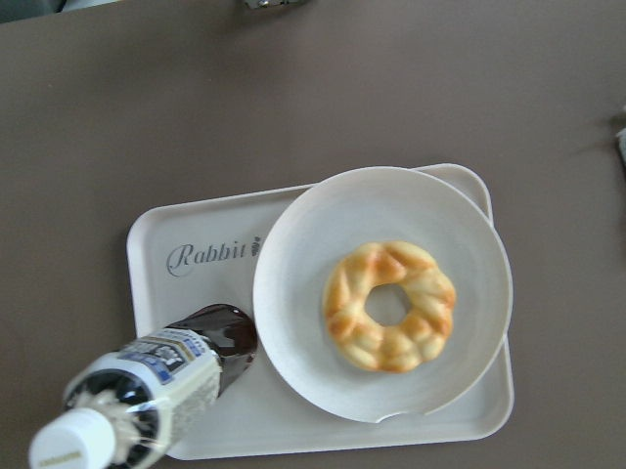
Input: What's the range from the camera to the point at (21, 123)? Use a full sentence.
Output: The distance between the lens and the point at (21, 123) is 41.9 centimeters.
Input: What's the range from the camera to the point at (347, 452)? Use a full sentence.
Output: The distance between the lens and the point at (347, 452) is 37.7 centimeters.
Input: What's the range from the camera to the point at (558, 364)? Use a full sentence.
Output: The distance between the lens and the point at (558, 364) is 35.4 centimeters.
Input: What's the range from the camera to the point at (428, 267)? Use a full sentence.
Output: The distance between the lens and the point at (428, 267) is 34.2 centimeters.
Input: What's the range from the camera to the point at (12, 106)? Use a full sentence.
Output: The distance between the lens and the point at (12, 106) is 42.1 centimeters.
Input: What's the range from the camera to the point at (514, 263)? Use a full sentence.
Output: The distance between the lens and the point at (514, 263) is 35.6 centimeters.
